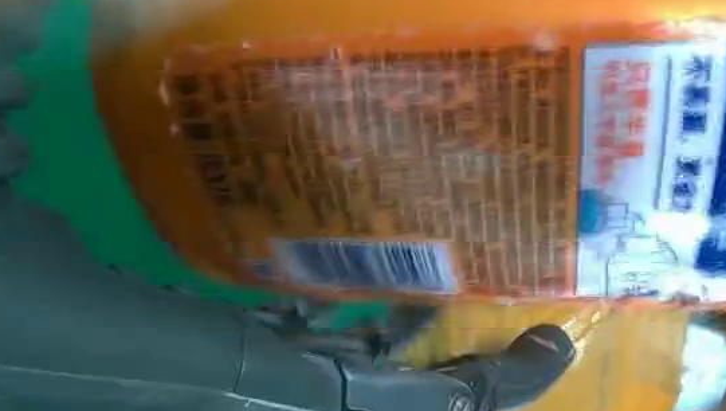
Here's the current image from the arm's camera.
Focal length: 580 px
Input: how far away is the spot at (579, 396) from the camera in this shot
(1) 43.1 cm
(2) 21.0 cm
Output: (1) 43.1 cm
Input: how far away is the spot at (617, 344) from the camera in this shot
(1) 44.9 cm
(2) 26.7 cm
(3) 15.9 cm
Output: (1) 44.9 cm
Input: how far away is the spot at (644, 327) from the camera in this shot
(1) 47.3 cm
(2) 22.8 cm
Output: (1) 47.3 cm
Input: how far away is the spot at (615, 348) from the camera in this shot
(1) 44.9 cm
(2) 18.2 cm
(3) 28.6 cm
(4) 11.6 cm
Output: (1) 44.9 cm
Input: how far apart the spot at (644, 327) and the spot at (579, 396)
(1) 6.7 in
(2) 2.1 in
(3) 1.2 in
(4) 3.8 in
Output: (4) 3.8 in
